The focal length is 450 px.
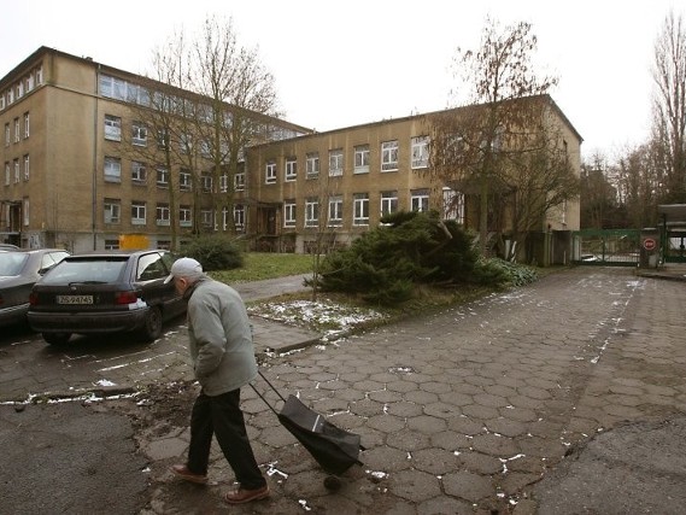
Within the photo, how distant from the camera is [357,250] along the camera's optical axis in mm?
10817

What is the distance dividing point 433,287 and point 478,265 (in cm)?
169

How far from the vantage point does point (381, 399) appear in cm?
481

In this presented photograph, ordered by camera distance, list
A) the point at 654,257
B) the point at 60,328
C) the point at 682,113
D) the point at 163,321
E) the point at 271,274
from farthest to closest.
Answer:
the point at 682,113, the point at 654,257, the point at 271,274, the point at 163,321, the point at 60,328

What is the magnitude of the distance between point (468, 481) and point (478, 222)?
75.0 ft

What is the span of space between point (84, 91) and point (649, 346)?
37.9m

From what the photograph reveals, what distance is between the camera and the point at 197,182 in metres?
28.0

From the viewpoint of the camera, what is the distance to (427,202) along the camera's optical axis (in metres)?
28.9

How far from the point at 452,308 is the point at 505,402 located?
21.9 feet

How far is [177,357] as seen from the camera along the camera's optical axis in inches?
253

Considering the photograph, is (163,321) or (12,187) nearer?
(163,321)

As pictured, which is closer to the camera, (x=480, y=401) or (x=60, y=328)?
(x=480, y=401)

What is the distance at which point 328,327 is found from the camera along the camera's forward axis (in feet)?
27.2

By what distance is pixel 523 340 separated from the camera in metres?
7.76

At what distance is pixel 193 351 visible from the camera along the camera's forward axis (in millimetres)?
3122

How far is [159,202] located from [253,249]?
9.52m

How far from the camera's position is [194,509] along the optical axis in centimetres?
292

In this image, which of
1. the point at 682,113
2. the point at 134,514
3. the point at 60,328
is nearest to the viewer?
the point at 134,514

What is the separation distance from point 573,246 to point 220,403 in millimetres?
29460

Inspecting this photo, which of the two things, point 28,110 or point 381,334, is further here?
point 28,110

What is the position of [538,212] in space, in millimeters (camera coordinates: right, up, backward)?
(9586, 2189, -22399)

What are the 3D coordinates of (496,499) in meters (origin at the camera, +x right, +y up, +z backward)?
(1.01, -1.60, -3.01)

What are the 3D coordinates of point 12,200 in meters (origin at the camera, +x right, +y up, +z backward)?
(-26.48, 4.54, -36.06)
